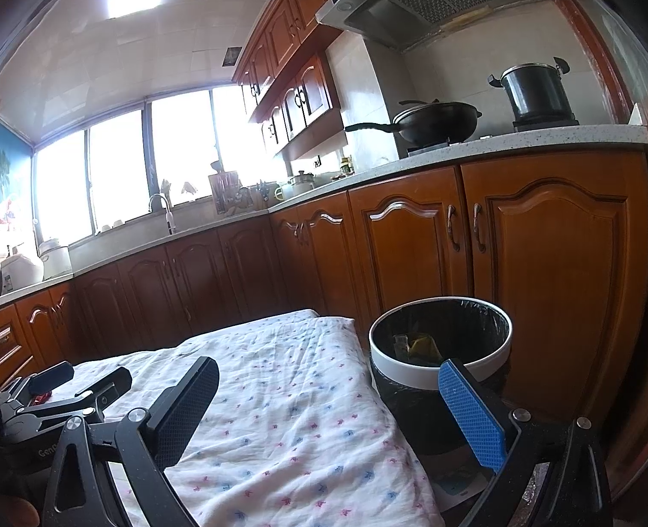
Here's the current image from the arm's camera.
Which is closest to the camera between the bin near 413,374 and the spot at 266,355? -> bin near 413,374
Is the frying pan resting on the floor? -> No, it's up on the stove.
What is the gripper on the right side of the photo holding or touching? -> It doesn't appear to be gripping anything, though its blue pad is up against or just in front of the trash bin.
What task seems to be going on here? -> It isn't clear, but two grippers are being held over a patterned cloth and near a trash bin in a kitchen, perhaps to tidy up or throw something away.
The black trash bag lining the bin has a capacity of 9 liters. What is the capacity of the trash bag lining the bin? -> The trash bag has a capacity of 9 liters.
